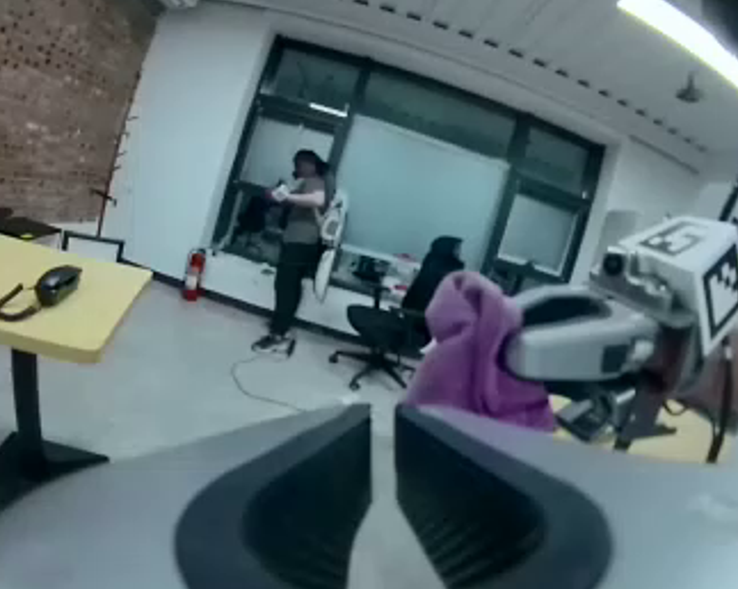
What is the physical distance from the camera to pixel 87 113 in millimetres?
2087

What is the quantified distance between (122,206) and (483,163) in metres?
3.409

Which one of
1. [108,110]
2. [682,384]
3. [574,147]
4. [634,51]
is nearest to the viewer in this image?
[682,384]

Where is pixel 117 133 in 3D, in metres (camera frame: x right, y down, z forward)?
(-2.306, -1.389, 2.525)

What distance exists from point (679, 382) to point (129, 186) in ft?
11.912

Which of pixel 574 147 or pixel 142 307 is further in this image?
pixel 574 147

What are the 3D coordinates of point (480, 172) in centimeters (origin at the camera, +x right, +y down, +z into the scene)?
(105.5, -113.1, 300.8)

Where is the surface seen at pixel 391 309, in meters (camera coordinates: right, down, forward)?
(0.158, 0.105, 2.404)

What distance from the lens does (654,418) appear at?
204 millimetres

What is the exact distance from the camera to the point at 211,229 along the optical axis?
2.957m

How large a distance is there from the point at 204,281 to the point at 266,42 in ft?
7.382

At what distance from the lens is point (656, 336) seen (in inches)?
6.94

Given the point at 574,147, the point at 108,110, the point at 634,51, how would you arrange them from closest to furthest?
the point at 634,51
the point at 108,110
the point at 574,147

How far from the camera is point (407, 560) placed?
1.137 metres

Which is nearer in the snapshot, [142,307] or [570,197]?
[142,307]

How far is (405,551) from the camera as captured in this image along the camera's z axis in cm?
117.6

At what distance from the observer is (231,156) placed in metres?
2.841

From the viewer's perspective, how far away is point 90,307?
0.677 m

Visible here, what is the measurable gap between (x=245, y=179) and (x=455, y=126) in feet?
6.758

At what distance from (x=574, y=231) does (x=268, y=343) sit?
3036mm

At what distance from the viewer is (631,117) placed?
2.517m

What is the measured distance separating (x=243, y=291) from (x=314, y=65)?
87.69 inches

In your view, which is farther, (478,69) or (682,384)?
(478,69)
